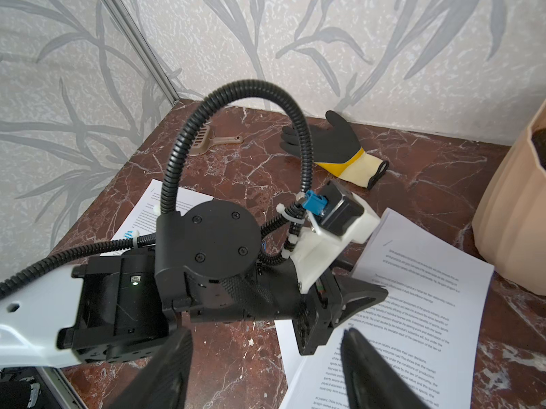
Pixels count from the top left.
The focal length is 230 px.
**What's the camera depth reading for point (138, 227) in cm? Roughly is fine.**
55

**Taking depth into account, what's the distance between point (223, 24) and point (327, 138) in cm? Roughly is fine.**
35

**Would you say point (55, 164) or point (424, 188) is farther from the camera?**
point (55, 164)

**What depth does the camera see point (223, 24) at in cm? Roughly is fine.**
54

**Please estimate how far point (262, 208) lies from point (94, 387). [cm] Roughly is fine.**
43

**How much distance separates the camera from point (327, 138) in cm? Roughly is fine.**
50

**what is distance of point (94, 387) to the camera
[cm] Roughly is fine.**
39

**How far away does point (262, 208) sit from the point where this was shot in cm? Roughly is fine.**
50

